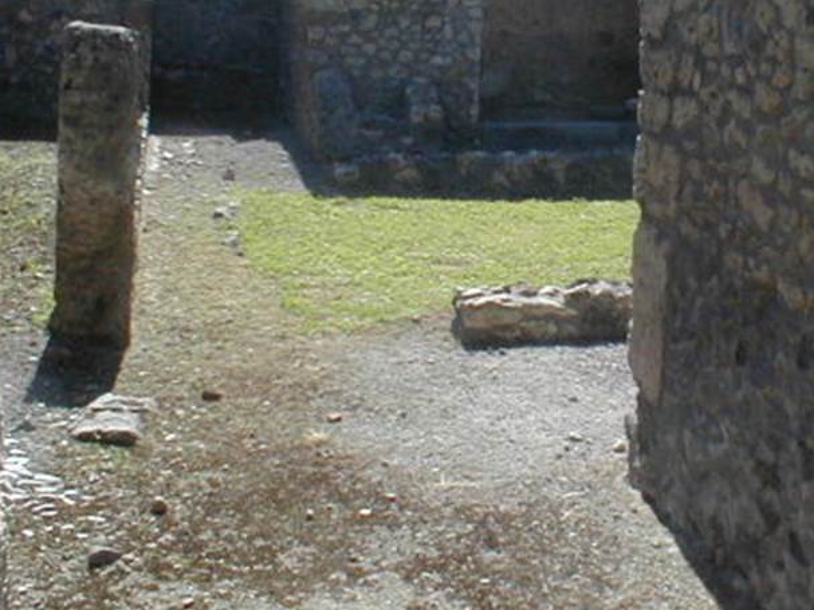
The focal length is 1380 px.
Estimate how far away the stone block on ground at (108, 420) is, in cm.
524.2
